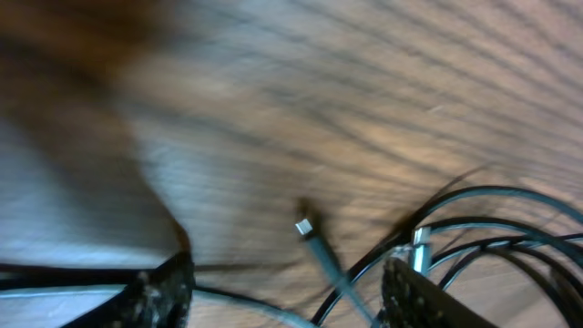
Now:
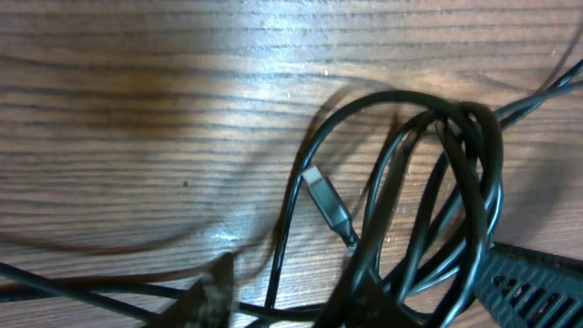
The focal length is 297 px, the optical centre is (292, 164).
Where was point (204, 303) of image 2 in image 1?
on the gripper
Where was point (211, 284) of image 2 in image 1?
on the gripper
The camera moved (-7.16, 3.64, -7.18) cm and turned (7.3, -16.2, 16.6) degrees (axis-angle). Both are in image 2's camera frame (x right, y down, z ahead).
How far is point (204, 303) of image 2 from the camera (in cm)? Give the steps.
In image 1: it moves with the camera, so can't triangulate
Depth: about 6.3 cm
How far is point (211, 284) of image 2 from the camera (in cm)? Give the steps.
In image 1: it moves with the camera, so can't triangulate
Depth: about 7.0 cm
